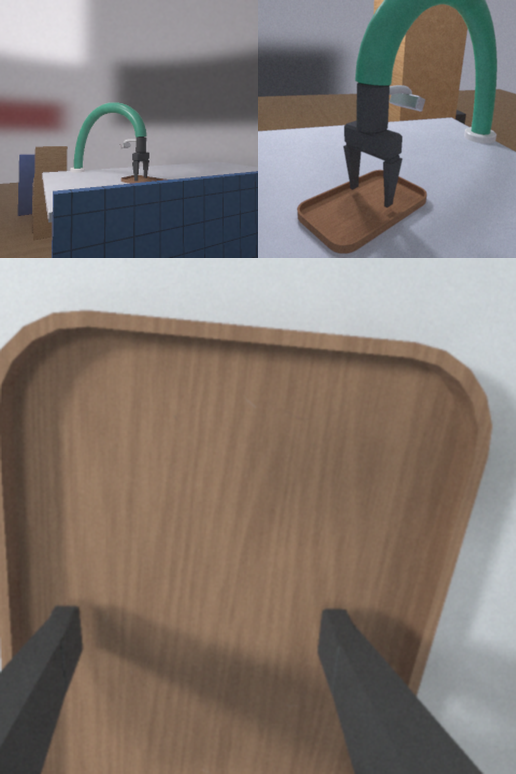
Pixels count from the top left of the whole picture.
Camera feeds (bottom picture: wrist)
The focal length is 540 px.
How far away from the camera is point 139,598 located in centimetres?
16.9

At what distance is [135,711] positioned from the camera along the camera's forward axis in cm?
18.3

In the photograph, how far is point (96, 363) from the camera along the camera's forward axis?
0.144m

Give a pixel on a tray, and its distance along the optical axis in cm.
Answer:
[219,564], 16.8 cm

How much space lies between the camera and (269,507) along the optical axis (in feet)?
0.535

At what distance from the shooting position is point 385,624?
0.593ft

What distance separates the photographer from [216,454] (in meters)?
0.156

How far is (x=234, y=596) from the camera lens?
172mm

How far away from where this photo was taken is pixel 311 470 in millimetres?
161
